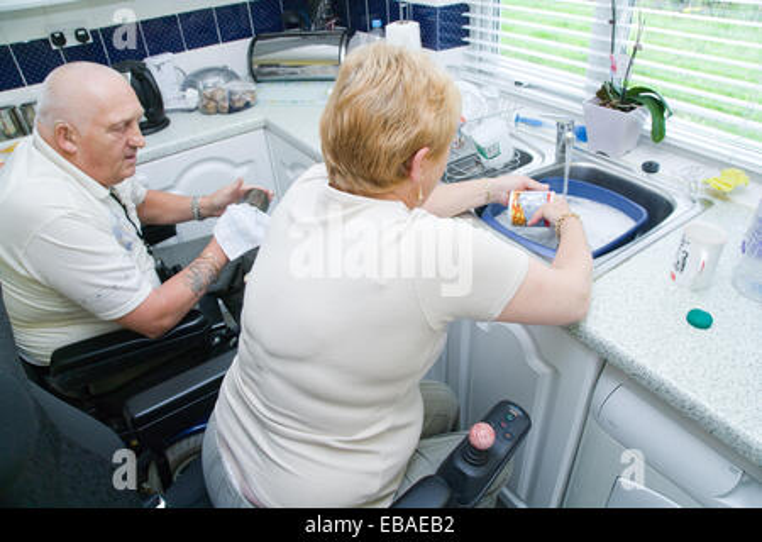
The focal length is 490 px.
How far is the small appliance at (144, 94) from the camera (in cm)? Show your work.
Edges: (129, 60), (160, 131)
Real span ≈ 27.3 cm
Span in pixels = √((160 − 129)² + (131 − 60)²) = 77 px
Distance = focal length × real span / span in pixels = 490 × 27.3 / 77 = 173.7 cm
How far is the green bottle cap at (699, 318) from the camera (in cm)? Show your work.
Edges: (685, 318), (713, 318)
Real span ≈ 4.5 cm
Span in pixels = 713 − 685 = 28 px
Distance = focal length × real span / span in pixels = 490 × 4.5 / 28 = 78.8 cm
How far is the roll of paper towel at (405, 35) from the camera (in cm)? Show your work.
Edges: (384, 35), (420, 35)
Real span ≈ 11.8 cm
Span in pixels = 420 − 384 = 36 px
Distance = focal length × real span / span in pixels = 490 × 11.8 / 36 = 160.6 cm
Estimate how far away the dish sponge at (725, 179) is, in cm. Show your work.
Edges: (706, 188), (744, 172)
Real span ≈ 9.2 cm
Span in pixels = √((744 − 706)² + (188 − 172)²) = 41 px
Distance = focal length × real span / span in pixels = 490 × 9.2 / 41 = 110.0 cm
